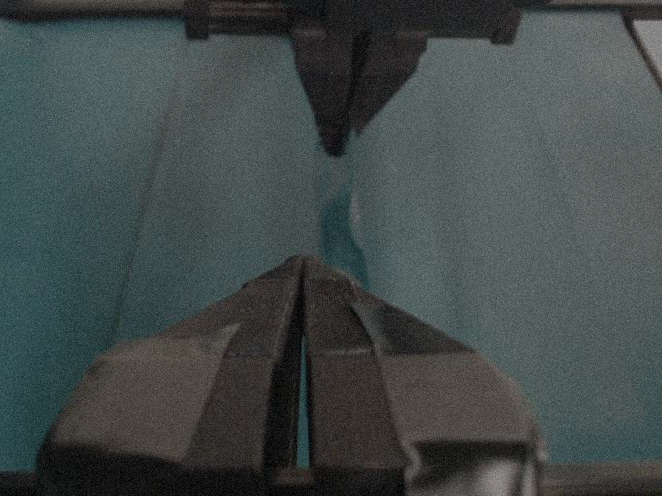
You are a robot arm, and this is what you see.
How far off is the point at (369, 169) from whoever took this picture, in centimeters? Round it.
53 cm
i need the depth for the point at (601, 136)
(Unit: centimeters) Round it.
56 cm
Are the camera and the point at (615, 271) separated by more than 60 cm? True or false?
False
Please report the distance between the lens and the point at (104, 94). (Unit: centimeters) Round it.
62 cm
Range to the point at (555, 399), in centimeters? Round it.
39 cm
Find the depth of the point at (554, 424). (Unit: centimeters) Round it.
38 cm
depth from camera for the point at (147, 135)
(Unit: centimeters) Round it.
57 cm
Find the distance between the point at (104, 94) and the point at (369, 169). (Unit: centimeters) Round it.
27 cm
